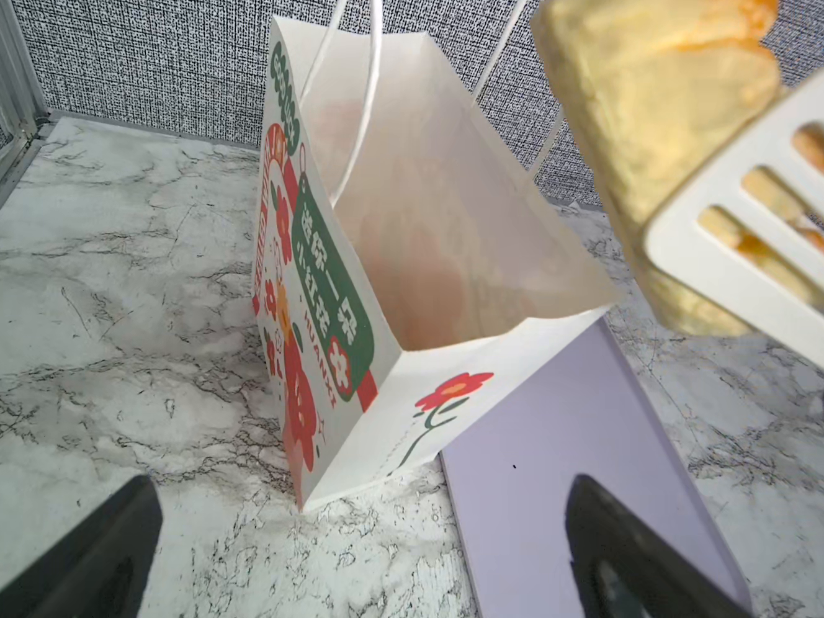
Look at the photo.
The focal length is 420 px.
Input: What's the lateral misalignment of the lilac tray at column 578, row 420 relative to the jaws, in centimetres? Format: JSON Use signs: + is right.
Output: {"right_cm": 23}
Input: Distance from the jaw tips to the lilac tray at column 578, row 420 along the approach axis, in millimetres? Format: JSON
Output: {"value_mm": 254}
